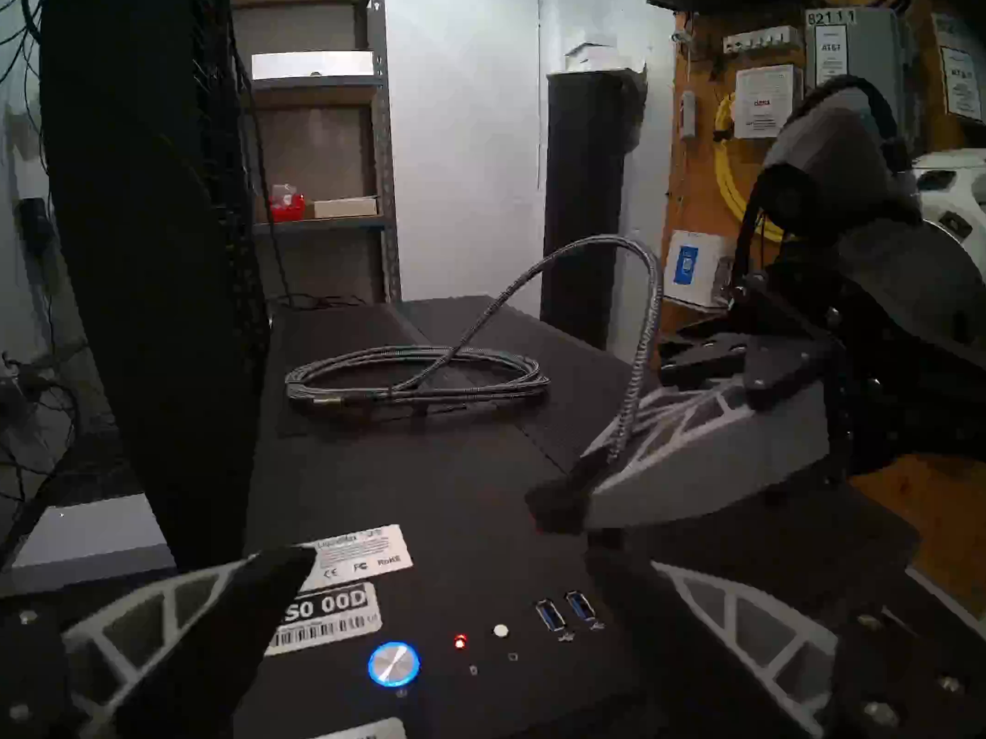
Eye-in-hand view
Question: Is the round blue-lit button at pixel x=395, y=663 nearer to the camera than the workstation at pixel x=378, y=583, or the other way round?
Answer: The round blue-lit button

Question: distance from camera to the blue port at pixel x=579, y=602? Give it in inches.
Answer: 6.8 inches

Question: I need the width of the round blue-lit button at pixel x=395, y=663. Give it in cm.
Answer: 1.8 centimetres

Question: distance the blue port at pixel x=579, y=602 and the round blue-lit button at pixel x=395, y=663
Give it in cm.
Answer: 7.5 centimetres

